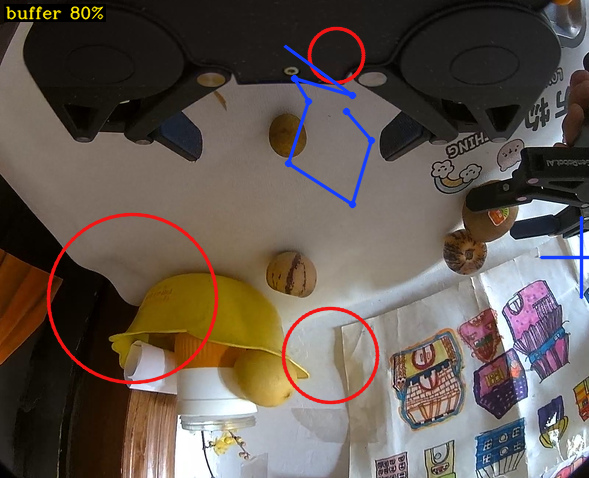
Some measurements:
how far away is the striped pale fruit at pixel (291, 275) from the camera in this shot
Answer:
24.8 centimeters
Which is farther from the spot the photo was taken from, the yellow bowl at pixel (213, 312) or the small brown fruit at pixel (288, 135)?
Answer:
the yellow bowl
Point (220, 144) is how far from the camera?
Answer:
19.6 centimeters
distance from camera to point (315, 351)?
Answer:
34.1 centimeters
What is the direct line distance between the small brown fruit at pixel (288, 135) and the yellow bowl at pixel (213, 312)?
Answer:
16.2 centimeters
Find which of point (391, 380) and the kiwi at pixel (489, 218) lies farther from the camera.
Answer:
point (391, 380)
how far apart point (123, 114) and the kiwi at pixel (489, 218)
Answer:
26.5 centimeters
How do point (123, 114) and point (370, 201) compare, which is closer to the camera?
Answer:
point (123, 114)
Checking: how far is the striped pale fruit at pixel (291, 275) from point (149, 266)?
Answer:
16.6 centimeters
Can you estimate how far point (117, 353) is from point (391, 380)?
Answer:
38.4 centimeters
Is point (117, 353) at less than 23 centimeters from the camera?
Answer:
no
